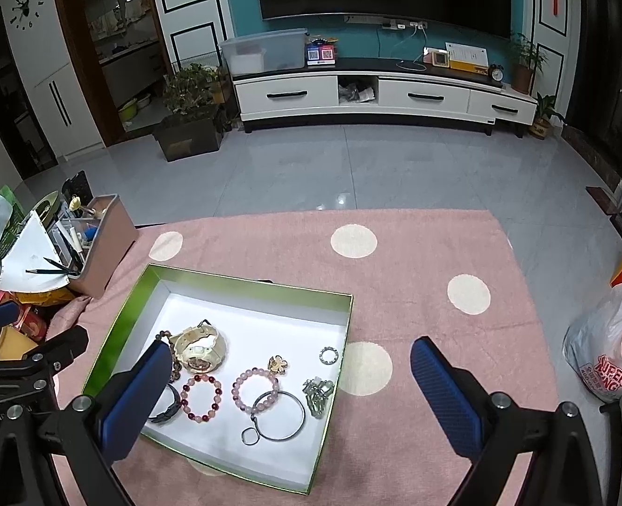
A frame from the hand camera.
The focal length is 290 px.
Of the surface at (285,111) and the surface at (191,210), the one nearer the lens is the surface at (191,210).
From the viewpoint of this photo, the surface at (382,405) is 28 cm away.
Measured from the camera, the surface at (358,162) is 140 cm away.
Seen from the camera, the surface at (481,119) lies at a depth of 151 cm.
